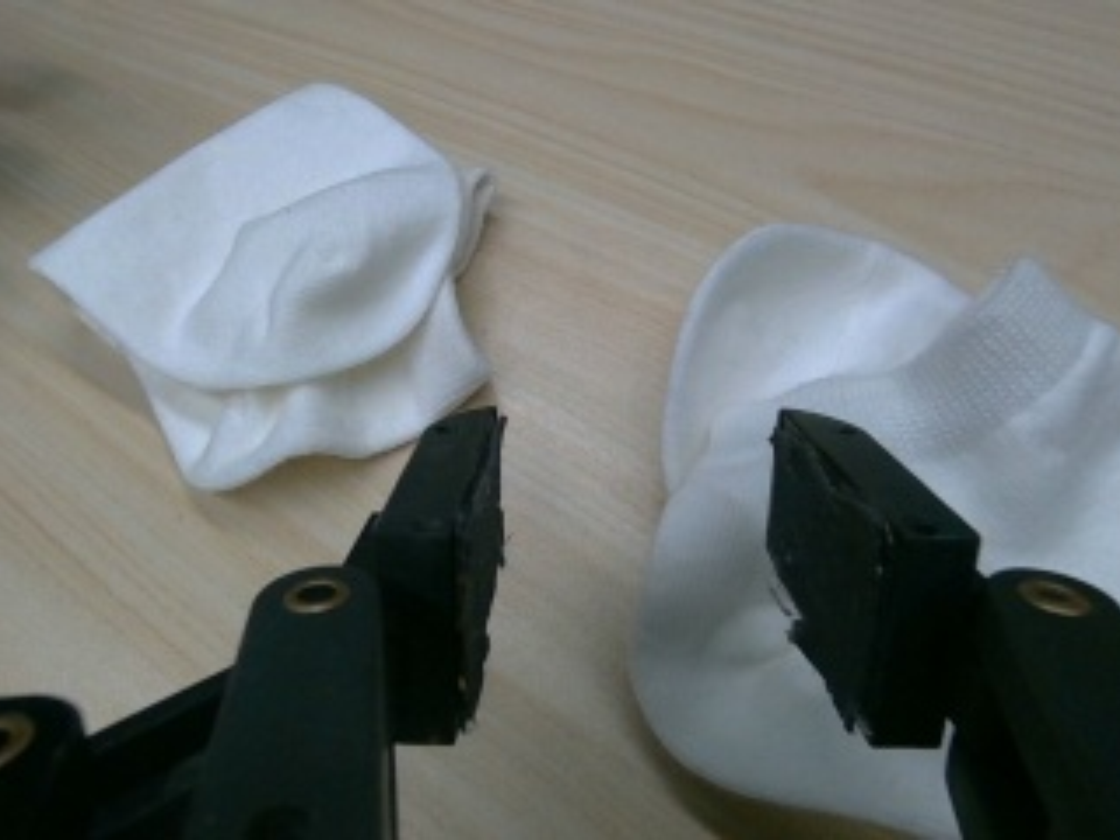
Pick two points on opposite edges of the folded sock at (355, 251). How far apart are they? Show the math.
Physical size ≈ 8.1 cm
Opposite edges: (151, 397), (468, 171)
Apparent size = √((468 - 151)² + (397 - 171)²) = 389 px
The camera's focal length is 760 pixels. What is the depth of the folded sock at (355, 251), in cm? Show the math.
Distance = focal length · physical size / apparent size = 760 · 8.1 / 389 = 15.8 cm
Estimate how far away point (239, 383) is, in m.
0.14
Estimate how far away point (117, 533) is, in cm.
14.6
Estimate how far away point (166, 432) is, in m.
0.15
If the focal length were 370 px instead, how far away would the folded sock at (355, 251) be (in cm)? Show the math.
Distance = focal length · physical size / apparent size = 370 · 8.1 / 389 = 7.7 cm
